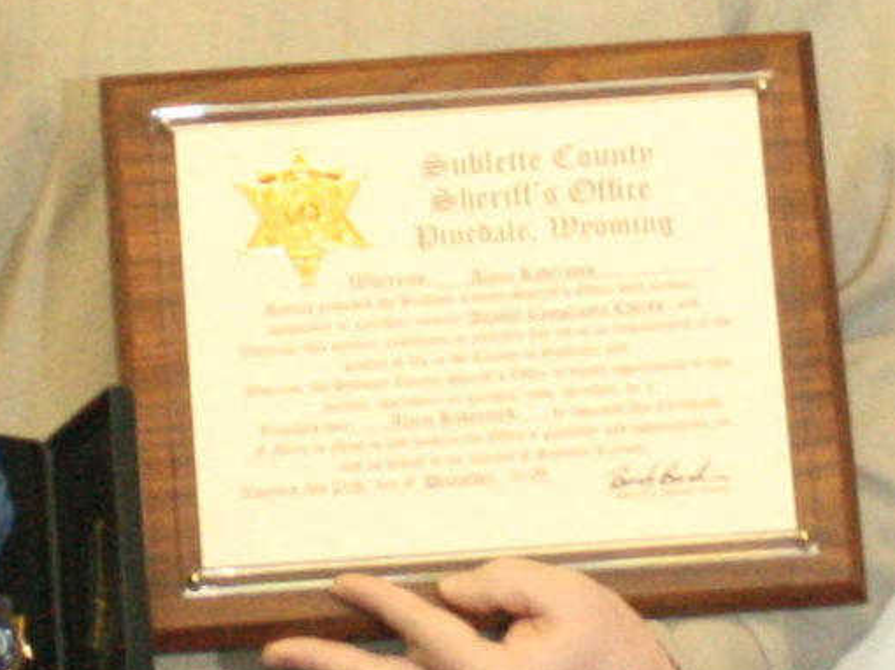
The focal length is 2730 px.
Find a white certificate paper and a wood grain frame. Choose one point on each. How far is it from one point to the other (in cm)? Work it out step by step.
White certificate paper: at (479, 330), depth: about 130.4 cm
Wood grain frame: at (634, 570), depth: about 130.1 cm
Offset in the image plane: about 13.6 cm
Depth offset = 130.4 - 130.1 = 0.3 cm
Total distance = sqrt(offset in the image plane^2 + depth offset^2) = sqrt(13.6^2 + 0.3^2) = 13.6 cm
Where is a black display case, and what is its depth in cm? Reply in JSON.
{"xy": [20, 595], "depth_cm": 122.1}
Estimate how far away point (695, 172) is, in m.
1.324
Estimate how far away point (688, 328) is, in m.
1.313
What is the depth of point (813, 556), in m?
1.304
